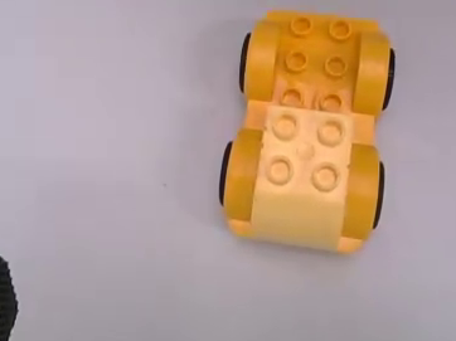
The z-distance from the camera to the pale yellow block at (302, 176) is 6.7 in.
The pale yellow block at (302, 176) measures 1.2 in across.
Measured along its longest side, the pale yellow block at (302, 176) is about 1.8 in.
